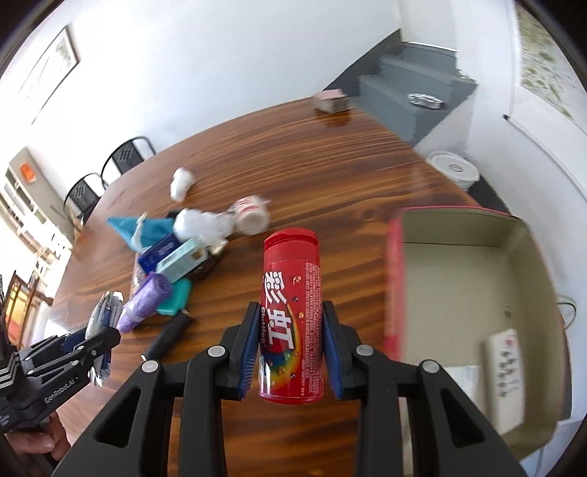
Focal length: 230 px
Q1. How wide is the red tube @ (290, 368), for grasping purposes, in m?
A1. About 0.029 m

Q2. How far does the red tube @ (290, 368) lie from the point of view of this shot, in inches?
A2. About 3.5 in

